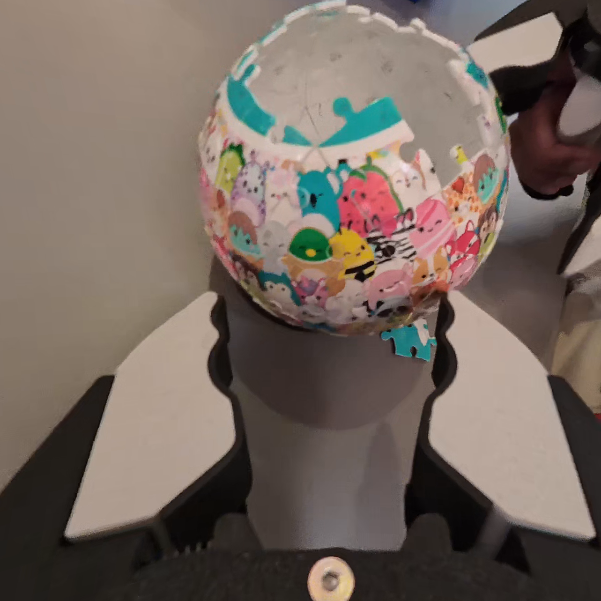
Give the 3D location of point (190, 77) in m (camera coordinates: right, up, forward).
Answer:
(-0.068, 0.143, 0.259)

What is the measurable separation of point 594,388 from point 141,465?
349 mm

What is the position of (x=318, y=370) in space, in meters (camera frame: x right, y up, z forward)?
(0.012, -0.039, 0.208)

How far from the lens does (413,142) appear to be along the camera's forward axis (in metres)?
0.109

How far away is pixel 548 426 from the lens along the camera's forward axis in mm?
69

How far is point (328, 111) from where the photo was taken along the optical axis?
0.363ft

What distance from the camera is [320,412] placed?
0.199 meters

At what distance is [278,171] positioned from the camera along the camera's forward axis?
11.5 centimetres

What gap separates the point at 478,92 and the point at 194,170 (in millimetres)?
165

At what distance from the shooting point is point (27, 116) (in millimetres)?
217

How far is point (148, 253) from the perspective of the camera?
206 mm

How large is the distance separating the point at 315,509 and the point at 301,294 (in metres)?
0.116

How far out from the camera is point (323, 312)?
0.134m

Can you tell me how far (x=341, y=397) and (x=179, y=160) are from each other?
0.166 m

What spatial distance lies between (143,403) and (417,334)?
184mm

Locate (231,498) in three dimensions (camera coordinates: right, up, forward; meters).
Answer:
(-0.013, -0.038, 0.072)

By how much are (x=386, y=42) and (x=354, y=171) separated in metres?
0.043

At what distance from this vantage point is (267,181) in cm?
11.7
